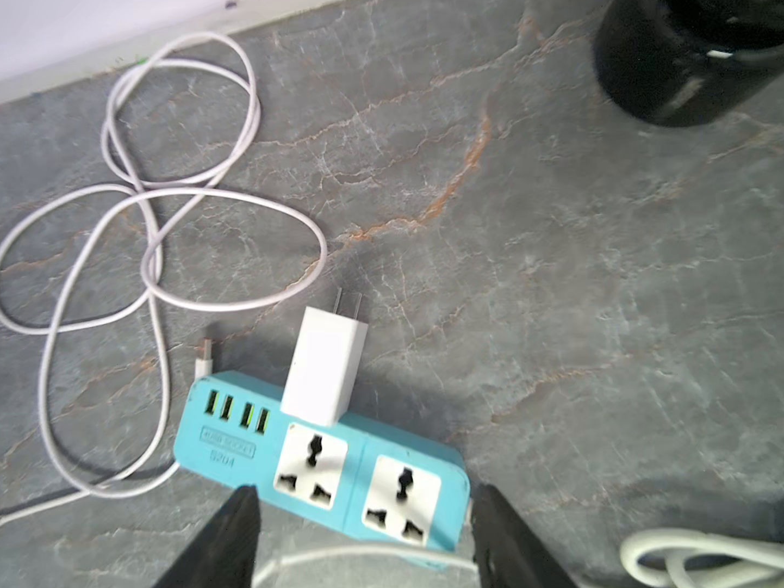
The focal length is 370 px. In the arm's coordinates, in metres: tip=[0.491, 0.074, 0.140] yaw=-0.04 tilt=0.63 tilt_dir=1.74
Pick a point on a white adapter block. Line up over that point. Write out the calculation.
White adapter block: pixel (324, 363)
Going straight down, the gripper lands at: (390, 436)
Offset right in the picture ≈ -0.030 m
Offset up in the picture ≈ 0.035 m
Picture right, in the arm's axes = (cos(yaw), sin(yaw)) = (cos(-0.04), sin(-0.04)) = (0.999, -0.040)
Picture up, in the arm's axes = (-sin(yaw), cos(yaw)) = (0.040, 0.999)
Move = offset right × picture right + offset up × picture up = -0.030 × (0.999, -0.040) + 0.035 × (0.040, 0.999) = (-0.029, 0.036) m
Target = tip + move = (0.491, 0.074) + (-0.029, 0.036) = (0.462, 0.110) m
Length of the move = √((-0.029)² + 0.036²) = 0.046 m
Lined up already (within 0.02 m)? 0.046 ≥ 0.02, so no
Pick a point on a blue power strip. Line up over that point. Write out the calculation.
Blue power strip: pixel (234, 429)
Going straight down, the gripper lands at: (390, 436)
Offset right in the picture ≈ -0.084 m
Offset up in the picture ≈ 0.001 m
Picture right, in the arm's axes = (cos(yaw), sin(yaw)) = (cos(-0.04), sin(-0.04)) = (0.999, -0.040)
Picture up, in the arm's axes = (-sin(yaw), cos(yaw)) = (0.040, 0.999)
Move = offset right × picture right + offset up × picture up = -0.084 × (0.999, -0.040) + 0.001 × (0.040, 0.999) = (-0.084, 0.004) m
Target = tip + move = (0.491, 0.074) + (-0.084, 0.004) = (0.407, 0.078) m
Length of the move = √((-0.084)² + 0.004²) = 0.084 m
Lined up already (within 0.02 m)? 0.084 ≥ 0.02, so no
